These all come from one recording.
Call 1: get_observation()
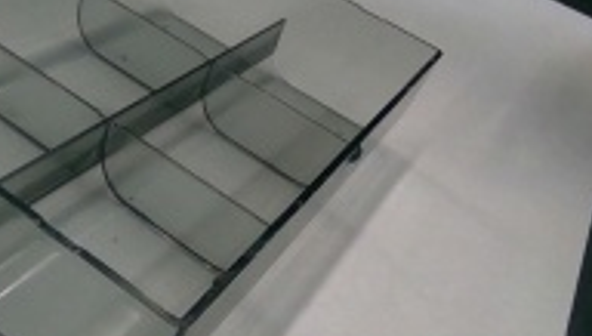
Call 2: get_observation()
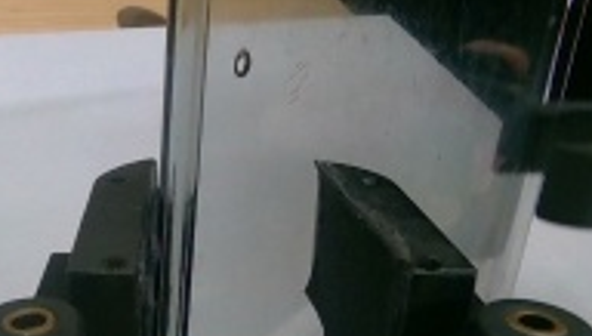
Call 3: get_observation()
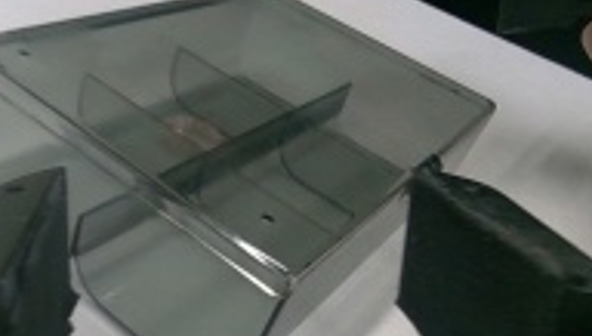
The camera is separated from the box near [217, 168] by 24.1 cm.
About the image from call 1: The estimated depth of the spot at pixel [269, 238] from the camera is 14.6 cm.
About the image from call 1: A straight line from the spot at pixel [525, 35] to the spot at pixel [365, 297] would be 31.1 cm long.
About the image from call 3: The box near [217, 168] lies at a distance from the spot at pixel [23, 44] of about 7.9 cm.
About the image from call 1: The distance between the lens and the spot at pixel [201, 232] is 20.3 cm.
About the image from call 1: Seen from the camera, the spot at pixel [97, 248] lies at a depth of 18.1 cm.
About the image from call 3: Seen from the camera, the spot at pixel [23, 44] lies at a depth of 20.6 cm.
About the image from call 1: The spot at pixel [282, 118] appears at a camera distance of 26.6 cm.
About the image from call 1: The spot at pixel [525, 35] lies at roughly 47.0 cm from the camera.
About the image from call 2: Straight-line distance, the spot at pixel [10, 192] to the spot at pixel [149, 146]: 7.5 cm.
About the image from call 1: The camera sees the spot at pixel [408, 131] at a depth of 30.8 cm.
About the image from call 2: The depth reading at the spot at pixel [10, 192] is 22.0 cm.
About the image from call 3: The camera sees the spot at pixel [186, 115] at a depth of 29.6 cm.
